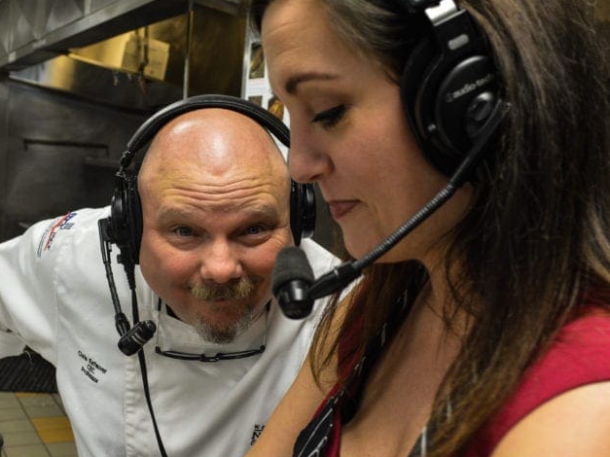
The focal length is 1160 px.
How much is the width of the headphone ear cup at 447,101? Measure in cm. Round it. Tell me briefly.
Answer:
8 centimetres
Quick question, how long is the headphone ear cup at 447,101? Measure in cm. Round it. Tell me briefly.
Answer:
Maybe 11 centimetres.
